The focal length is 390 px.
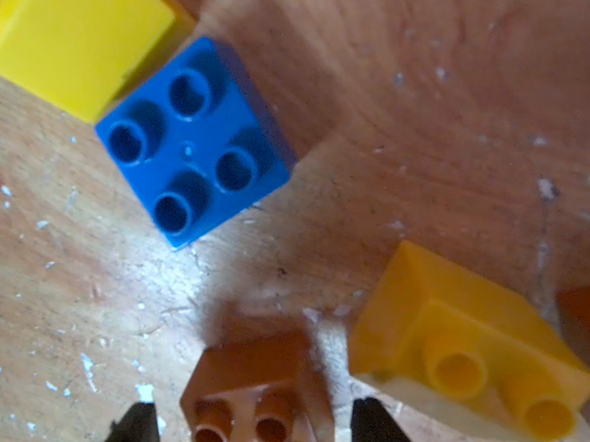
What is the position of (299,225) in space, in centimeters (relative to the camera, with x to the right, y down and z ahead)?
(0.1, 0.1, 10.1)

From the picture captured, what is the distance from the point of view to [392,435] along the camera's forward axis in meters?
0.08

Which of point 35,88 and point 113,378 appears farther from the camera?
point 113,378

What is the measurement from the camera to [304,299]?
10.7 cm

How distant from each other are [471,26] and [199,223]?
70 millimetres

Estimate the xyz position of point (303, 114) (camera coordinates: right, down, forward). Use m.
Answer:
(0.002, -0.024, 0.093)

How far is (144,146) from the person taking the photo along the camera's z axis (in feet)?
0.25

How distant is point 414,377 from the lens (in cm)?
7.8

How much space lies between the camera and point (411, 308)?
8.0 cm

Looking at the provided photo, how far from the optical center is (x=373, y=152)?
9.4cm

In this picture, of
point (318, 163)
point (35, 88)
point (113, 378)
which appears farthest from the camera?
point (113, 378)

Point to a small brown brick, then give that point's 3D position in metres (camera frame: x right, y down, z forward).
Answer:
(262, 421), at (-0.008, 0.044, 0.094)

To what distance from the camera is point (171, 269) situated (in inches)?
4.32

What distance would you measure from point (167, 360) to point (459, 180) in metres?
0.10

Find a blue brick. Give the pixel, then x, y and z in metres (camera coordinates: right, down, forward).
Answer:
[194,143], at (-0.021, -0.015, 0.077)

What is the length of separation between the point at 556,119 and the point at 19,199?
141 millimetres

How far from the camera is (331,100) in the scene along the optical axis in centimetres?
9.2

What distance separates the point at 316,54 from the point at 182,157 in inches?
1.51

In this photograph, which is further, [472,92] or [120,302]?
[120,302]

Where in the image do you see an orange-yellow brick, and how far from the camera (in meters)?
(467, 361), 0.074 meters
